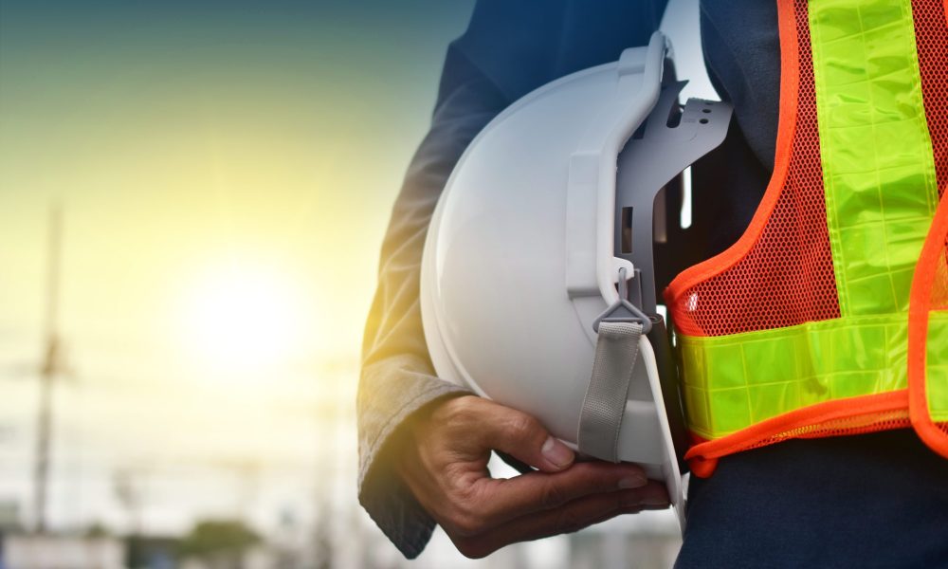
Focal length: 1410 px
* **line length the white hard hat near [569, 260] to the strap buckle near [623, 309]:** 2.1 inches
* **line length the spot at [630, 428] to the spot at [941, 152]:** 10.8 inches
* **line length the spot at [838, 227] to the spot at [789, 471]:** 6.3 inches
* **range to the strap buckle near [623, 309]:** 36.1 inches
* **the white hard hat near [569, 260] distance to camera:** 37.3 inches
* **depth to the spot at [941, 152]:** 33.5 inches
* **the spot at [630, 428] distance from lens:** 38.0 inches
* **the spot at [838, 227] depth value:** 34.0 inches
